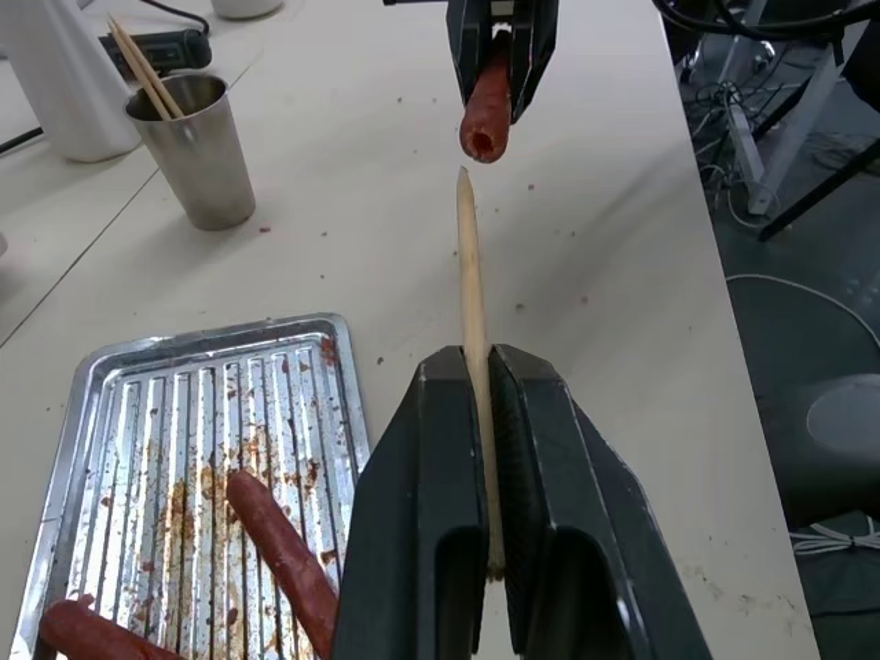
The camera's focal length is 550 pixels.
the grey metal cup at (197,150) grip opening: 2.1 inches.
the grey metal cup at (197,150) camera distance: 13.7 inches.
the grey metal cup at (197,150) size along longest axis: 4.0 inches.
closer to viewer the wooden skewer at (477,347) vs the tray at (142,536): The wooden skewer.
